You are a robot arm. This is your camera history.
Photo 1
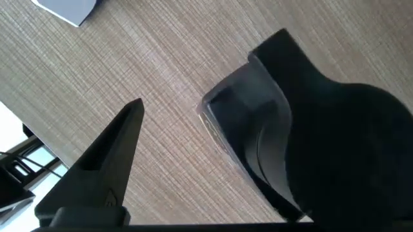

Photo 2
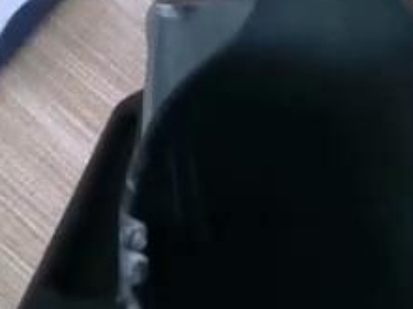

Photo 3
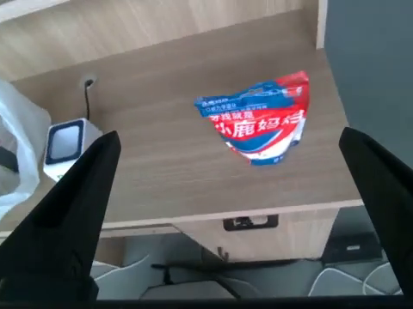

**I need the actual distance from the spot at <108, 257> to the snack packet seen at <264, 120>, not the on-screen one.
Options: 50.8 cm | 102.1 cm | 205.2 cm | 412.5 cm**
102.1 cm

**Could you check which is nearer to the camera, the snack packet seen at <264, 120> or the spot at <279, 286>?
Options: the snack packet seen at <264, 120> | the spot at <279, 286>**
the snack packet seen at <264, 120>

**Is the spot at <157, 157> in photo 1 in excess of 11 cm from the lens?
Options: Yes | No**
Yes

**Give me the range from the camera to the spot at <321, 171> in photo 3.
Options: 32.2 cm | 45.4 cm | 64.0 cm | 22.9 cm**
45.4 cm

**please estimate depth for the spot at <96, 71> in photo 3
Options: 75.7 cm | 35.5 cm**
75.7 cm

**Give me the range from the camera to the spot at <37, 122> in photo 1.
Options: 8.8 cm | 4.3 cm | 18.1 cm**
18.1 cm

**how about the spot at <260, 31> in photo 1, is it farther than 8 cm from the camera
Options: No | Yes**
Yes

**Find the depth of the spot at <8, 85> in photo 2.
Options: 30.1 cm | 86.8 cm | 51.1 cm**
30.1 cm

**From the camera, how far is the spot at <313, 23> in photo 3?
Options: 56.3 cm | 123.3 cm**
56.3 cm

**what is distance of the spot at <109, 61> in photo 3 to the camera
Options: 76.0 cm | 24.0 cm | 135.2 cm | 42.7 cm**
76.0 cm

